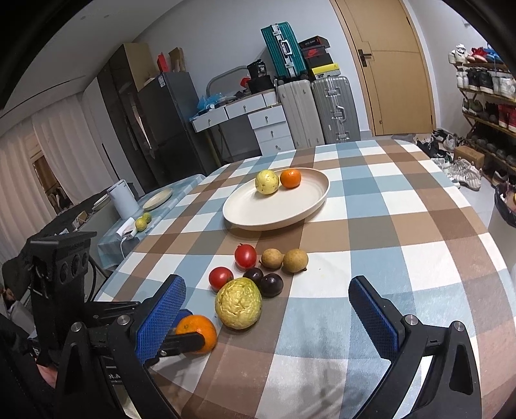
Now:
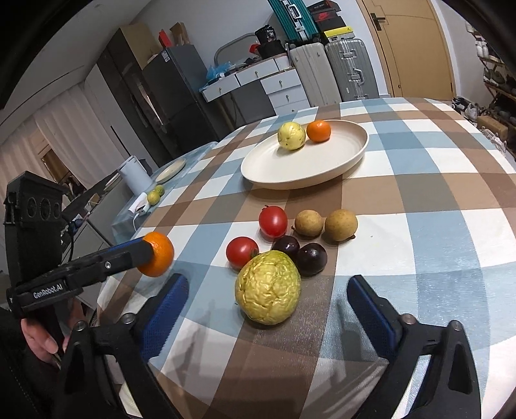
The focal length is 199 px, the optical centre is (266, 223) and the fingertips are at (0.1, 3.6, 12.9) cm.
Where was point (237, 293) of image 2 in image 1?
[216, 305]
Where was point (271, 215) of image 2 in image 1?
[244, 252]
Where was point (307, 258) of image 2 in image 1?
[268, 284]
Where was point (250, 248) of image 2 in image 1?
[227, 276]
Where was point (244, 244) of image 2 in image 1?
[222, 272]
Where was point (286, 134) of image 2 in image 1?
[262, 181]
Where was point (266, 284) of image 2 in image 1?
[236, 299]
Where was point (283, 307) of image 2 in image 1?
[248, 315]
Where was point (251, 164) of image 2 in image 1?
[231, 207]
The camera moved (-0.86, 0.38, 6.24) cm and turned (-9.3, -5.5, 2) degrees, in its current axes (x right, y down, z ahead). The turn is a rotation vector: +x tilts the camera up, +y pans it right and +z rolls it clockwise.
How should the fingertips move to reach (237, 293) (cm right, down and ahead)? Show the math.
In image 1: (216, 305)
Lens distortion: too large to triangulate
Depth ≈ 12.8 cm
Right of the camera ≈ -2.0 cm
Down from the camera ≈ 4.8 cm
From the fingertips = (right, down, depth) - fingertips = (-2.0, 4.8, 12.8) - (0.1, 3.6, 12.9) = (-2.1, 1.2, -0.1) cm
Would closing now pinch that exact spot? maybe
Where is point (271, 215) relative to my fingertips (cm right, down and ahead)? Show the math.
In image 1: (244, 252)
Lens distortion: small
With the camera's turn undone = (244, 252) rotated by (9.3, 5.5, -2) degrees = (264, 220)
Parallax in x = 264 - 271 = -7 px, too small to triangulate
Depth ≈ 19.5 cm
Right of the camera = (x - centre x) · depth / focal length = (271 - 266) · 19.5 / 199 = 0.5 cm
Down from the camera = (y - centre y) · depth / focal length = (215 - 223) · 19.5 / 199 = -0.8 cm
From the fingertips = (right, down, depth) - fingertips = (0.5, -0.8, 19.5) - (0.1, 3.6, 12.9) = (0.4, -4.4, 6.6) cm
Would closing now pinch that exact spot? no
